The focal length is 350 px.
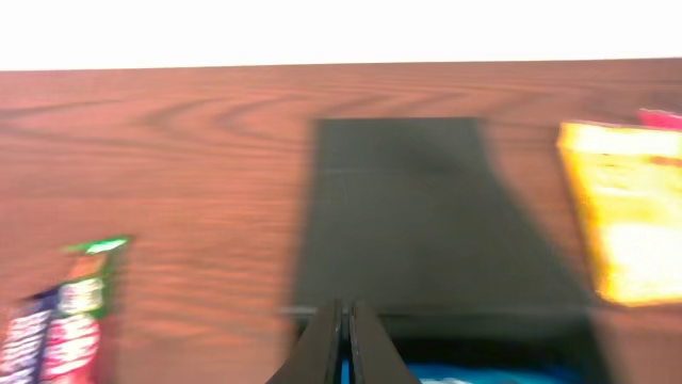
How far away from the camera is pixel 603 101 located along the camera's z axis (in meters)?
0.422

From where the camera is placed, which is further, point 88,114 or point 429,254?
point 88,114

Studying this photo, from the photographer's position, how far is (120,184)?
0.366 m

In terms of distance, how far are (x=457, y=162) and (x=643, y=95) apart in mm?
271

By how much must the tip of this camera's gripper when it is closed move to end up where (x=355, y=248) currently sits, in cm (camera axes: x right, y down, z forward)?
(1.0, 0.8, 16.9)

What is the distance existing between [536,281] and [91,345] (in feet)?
1.091

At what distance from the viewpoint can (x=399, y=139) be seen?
393 millimetres

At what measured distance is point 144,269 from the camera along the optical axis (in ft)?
1.032

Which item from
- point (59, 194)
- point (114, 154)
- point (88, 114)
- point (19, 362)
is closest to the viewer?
point (19, 362)

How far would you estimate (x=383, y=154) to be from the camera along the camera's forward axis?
38.2cm

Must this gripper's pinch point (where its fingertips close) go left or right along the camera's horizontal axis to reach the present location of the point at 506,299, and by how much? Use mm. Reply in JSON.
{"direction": "right", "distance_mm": 106}

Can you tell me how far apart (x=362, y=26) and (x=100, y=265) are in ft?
1.306

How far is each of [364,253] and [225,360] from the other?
14.2 cm

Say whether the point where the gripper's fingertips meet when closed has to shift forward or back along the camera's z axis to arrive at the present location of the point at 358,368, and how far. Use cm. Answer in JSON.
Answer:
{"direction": "back", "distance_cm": 3.6}

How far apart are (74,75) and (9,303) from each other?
31.3 centimetres

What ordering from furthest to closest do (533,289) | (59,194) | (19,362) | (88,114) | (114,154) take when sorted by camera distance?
1. (88,114)
2. (114,154)
3. (59,194)
4. (19,362)
5. (533,289)

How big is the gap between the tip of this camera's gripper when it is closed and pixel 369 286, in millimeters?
140

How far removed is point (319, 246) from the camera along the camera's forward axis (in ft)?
0.868

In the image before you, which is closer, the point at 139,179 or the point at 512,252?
the point at 512,252

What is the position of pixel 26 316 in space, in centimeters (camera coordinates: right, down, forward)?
(-25.2, 9.8, 27.2)

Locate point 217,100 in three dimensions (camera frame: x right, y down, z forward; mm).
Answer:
(-157, -115, 432)

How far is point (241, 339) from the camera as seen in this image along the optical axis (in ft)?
0.924

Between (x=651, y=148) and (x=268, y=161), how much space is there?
1.271 ft

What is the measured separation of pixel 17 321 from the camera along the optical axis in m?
0.291

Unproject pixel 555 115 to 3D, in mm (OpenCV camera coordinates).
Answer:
(254, -92, 410)

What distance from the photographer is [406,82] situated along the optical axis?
0.445 meters

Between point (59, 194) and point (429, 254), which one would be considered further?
point (59, 194)
